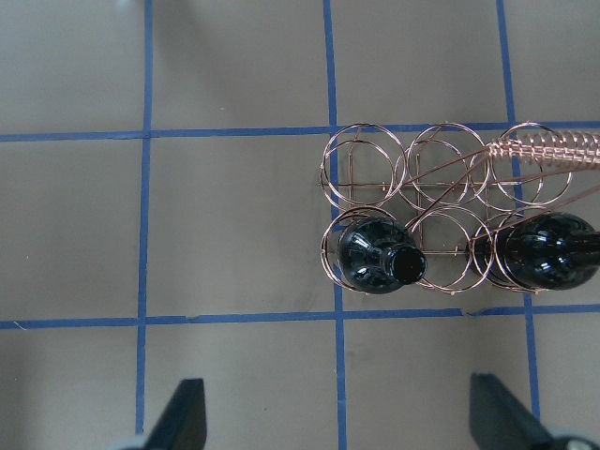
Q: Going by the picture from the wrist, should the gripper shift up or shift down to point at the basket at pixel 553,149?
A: Should be up.
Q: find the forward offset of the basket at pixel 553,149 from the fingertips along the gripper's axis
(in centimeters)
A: Approx. 8.9 centimeters.
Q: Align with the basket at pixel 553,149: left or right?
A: Looks like right.
